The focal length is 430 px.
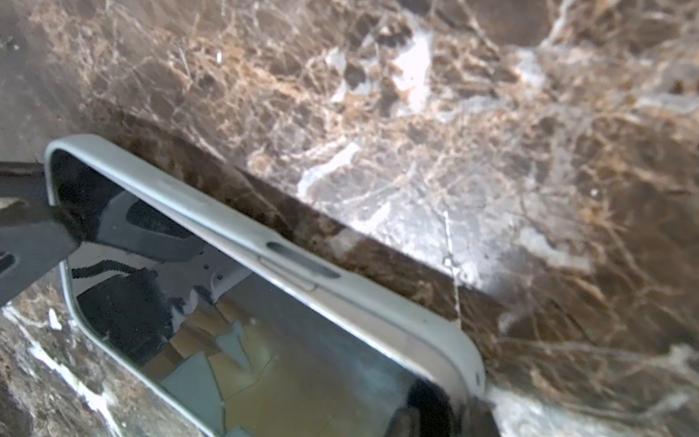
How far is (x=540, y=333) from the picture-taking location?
9.1 cm

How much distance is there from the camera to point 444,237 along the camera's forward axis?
98 millimetres

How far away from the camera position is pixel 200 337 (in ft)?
0.486

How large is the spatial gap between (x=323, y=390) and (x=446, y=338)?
0.041 m

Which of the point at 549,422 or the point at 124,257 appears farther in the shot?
the point at 124,257

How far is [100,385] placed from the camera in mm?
220

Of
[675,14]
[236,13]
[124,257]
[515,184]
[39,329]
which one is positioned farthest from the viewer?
[39,329]

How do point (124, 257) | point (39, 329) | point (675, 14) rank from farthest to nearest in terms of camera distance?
point (39, 329), point (124, 257), point (675, 14)

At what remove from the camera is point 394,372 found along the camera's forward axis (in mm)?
108

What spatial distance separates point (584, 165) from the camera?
2.97 inches

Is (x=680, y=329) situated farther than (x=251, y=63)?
No

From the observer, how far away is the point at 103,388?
21.9 centimetres

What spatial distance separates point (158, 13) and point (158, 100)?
0.076ft

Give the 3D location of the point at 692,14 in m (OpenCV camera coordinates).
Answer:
(0.056, -0.031, 0.058)

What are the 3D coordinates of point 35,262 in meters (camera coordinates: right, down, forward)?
(-0.094, 0.011, 0.160)

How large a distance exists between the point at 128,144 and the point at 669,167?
0.153m

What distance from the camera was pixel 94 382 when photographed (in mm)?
222

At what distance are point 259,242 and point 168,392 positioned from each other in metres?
0.073

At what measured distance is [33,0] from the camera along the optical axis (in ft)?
0.524

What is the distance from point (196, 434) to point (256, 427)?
0.191 ft

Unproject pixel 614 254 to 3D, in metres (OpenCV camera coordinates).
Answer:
(0.052, 0.007, 0.077)

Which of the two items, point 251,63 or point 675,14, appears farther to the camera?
point 251,63

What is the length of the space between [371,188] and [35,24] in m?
0.132
